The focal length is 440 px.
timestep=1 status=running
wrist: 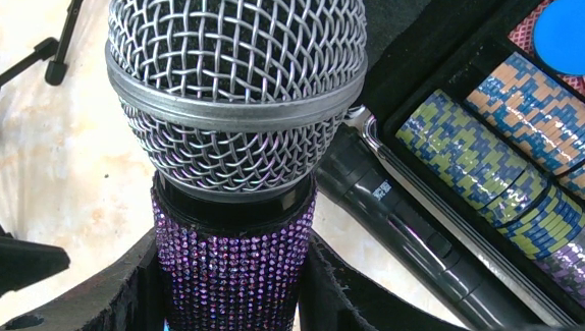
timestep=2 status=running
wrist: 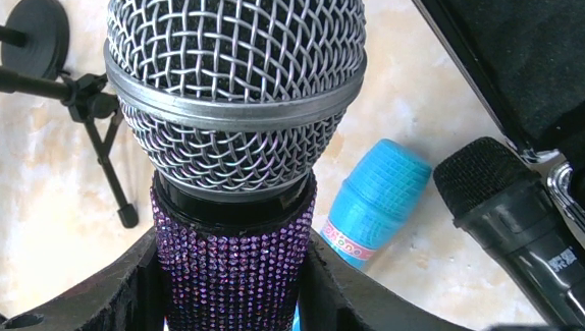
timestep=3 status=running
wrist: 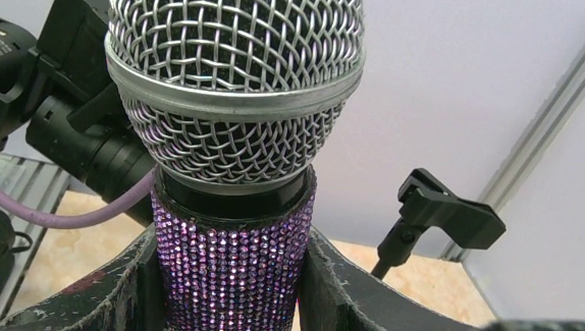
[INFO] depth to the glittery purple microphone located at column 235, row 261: 10 centimeters
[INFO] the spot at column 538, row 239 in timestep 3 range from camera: 75 centimeters
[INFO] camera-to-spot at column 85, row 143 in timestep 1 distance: 37 centimeters
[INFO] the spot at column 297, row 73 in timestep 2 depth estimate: 7 centimeters
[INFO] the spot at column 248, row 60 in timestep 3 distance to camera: 7 centimeters
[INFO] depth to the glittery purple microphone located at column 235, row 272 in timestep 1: 9 centimeters
